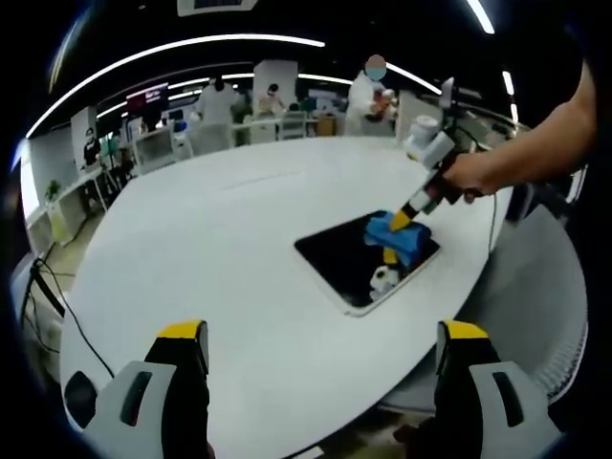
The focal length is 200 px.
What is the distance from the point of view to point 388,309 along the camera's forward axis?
23.5cm

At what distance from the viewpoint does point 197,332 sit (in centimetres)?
8.4

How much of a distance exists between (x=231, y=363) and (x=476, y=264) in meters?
0.423

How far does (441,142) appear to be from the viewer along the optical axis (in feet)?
0.782

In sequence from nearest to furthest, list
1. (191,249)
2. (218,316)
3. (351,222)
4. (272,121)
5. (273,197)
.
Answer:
(218,316) → (191,249) → (351,222) → (273,197) → (272,121)

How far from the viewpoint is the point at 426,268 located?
0.965 feet

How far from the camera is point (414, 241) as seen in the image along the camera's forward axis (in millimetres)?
299

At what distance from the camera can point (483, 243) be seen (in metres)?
0.352

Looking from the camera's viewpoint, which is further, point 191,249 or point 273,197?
point 273,197

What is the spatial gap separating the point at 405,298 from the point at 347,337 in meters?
0.100

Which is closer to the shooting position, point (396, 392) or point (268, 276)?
point (396, 392)

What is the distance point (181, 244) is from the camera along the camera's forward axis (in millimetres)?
325

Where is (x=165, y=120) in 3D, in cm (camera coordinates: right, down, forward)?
(-423.9, -317.5, 380.2)

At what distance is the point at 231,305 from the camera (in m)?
0.231

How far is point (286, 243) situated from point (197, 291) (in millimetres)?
166

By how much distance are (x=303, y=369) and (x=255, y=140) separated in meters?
3.075

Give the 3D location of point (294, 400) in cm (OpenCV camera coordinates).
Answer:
(-2.2, 15.8, 14.4)
